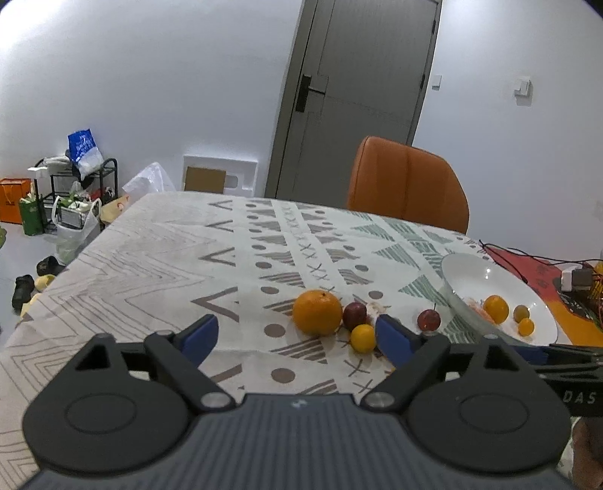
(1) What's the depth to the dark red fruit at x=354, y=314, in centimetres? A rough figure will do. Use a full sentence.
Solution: The distance from the camera to the dark red fruit at x=354, y=314 is 24 centimetres.
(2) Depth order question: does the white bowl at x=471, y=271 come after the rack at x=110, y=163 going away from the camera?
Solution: No
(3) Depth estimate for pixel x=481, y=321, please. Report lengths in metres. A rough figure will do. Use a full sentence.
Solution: The distance between the lens and pixel x=481, y=321 is 0.24 metres.
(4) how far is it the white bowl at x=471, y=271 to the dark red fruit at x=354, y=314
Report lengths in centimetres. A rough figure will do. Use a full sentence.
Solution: The 3D distance between the white bowl at x=471, y=271 and the dark red fruit at x=354, y=314 comes to 25 centimetres.
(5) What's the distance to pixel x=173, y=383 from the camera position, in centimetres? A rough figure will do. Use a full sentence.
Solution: From the viewpoint of this photo, pixel x=173, y=383 is 7 centimetres away.
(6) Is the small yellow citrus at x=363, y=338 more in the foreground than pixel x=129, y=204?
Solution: Yes
